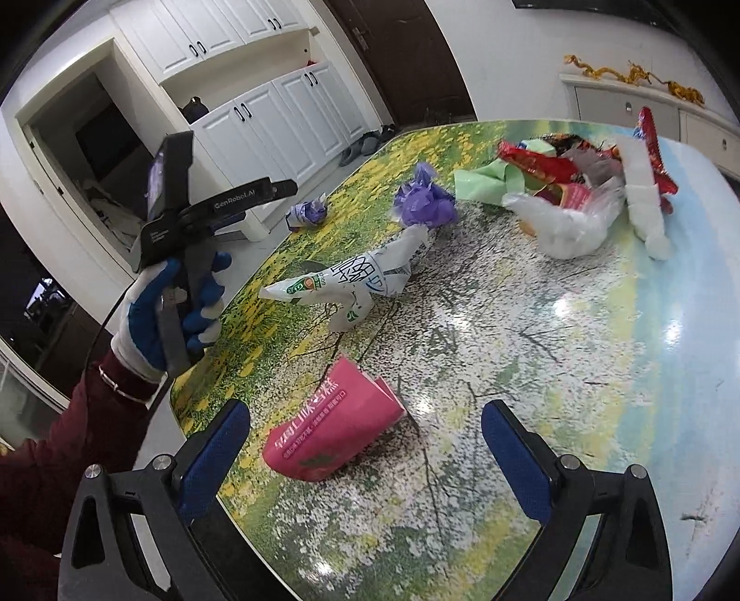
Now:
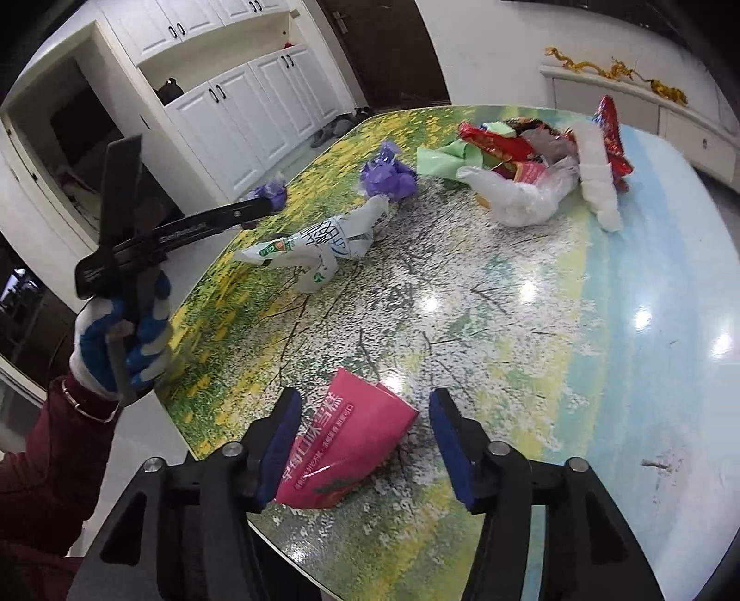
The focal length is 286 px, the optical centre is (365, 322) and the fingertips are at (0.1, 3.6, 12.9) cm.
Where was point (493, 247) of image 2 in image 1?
[541, 282]
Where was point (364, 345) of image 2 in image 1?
[403, 395]
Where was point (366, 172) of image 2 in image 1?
[400, 196]
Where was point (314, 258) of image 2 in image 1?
[347, 295]
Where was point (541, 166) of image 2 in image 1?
[585, 187]
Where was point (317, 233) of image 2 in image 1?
[350, 270]
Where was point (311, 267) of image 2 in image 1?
[344, 304]
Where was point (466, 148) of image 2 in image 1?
[506, 169]
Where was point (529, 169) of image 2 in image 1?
[574, 192]
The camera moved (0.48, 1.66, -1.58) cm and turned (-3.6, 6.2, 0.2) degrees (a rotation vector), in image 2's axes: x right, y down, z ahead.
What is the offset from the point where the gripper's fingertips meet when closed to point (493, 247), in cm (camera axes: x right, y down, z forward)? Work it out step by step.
In image 1: (541, 282)
Lens distortion: too large to triangulate
Estimated depth ≈ 17.9 cm
Right of the camera ≈ 8.9 cm
Down from the camera ≈ -5.2 cm
From the fingertips = (right, down, depth) - fingertips = (8.9, -5.2, 17.9) - (0.1, 3.6, 12.9) = (8.8, -8.8, 5.0) cm
Between the fingers? no
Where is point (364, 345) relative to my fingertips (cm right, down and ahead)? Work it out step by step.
In image 1: (403, 395)
Lens distortion: small
Corrected for the turn = (403, 395) rotated by (3.6, -6.2, -0.2) degrees = (372, 376)
Parallax in y = 376 - 345 = 31 px
Pixels from centre = 376 - 322 = 54 px
Depth = (focal length · move down - pixels from centre · move ahead) / parallax = (286 · 1.66 - 54 · (-1.58)) / 31 = (474.76 - (-85.32)) / 31 = 560.08 / 31 = 18.1 cm
Right of the camera = (x - centre x) · depth / focal length = (364 - 365) · 18.1 / 286 = -0.1 cm
Down from the camera = (y - centre y) · depth / focal length = (345 - 322) · 18.1 / 286 = 1.5 cm
From the fingertips = (right, down, depth) - fingertips = (-0.1, 1.5, 18.1) - (0.1, 3.6, 12.9) = (-0.2, -2.1, 5.2) cm
Between the fingers? no
